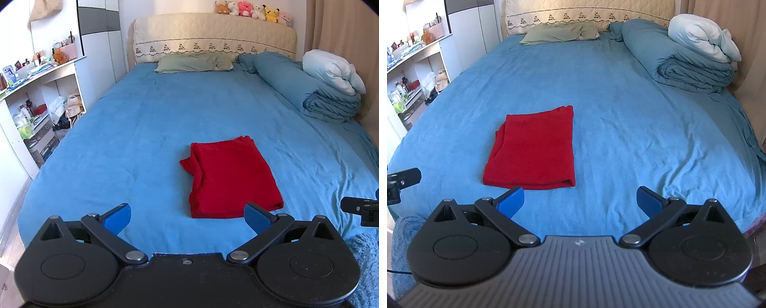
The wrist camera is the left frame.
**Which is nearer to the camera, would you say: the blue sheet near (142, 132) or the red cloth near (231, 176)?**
The red cloth

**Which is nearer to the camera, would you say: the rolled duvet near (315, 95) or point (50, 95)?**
The rolled duvet near (315, 95)

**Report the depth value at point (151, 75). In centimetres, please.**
Approximately 124.4 cm

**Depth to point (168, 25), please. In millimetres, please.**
Approximately 1396 mm

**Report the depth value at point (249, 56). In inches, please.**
Approximately 53.5 in

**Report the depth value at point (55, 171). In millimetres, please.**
Approximately 484 mm

